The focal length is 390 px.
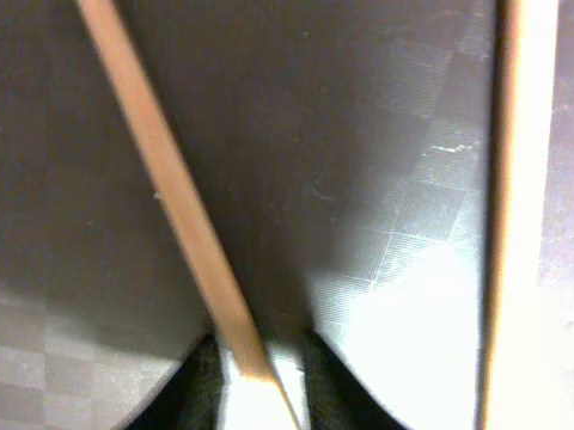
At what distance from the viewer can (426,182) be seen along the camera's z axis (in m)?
0.083

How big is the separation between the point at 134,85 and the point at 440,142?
62mm

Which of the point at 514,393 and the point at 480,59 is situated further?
the point at 514,393

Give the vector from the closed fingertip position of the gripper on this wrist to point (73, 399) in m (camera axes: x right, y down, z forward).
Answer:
(-0.049, 0.016, 0.005)

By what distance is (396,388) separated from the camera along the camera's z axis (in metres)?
0.102

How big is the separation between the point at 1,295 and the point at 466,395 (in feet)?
0.393

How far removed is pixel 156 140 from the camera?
7.7 centimetres

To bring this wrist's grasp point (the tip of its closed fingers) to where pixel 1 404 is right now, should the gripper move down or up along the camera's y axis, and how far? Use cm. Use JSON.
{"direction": "down", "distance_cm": 1.8}

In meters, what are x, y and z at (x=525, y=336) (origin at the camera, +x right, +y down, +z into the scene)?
(0.058, 0.030, 0.099)

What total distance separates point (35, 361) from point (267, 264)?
0.067 m

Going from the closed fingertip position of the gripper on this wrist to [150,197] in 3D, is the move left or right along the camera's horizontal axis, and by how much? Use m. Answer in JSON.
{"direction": "left", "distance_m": 0.021}

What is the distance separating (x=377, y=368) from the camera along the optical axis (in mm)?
100

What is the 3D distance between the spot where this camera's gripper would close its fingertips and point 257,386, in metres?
0.010

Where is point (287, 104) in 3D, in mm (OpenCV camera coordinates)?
(0, -22, 76)

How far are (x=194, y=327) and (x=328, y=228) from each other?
41 mm

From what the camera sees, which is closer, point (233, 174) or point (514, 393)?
point (233, 174)

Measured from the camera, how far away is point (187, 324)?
0.093m

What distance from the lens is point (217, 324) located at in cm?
9.2

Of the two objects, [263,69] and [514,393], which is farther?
[514,393]

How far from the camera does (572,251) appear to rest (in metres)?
0.091

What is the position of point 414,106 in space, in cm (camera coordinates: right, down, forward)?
(2.5, -2.1, 7.8)

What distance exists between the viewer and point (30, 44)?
0.070 meters

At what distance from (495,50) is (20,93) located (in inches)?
3.62

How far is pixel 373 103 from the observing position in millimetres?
77

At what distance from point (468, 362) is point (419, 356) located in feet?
0.042
